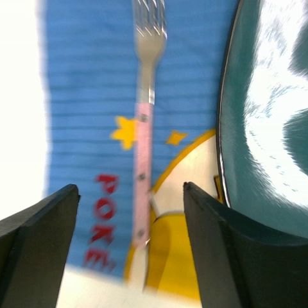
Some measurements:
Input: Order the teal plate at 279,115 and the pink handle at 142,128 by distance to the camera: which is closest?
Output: The teal plate
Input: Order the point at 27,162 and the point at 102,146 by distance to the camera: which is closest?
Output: The point at 102,146
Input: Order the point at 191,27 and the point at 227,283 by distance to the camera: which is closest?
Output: The point at 227,283
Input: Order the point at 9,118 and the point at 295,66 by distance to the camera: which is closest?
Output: The point at 295,66
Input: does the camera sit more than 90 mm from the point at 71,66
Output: Yes
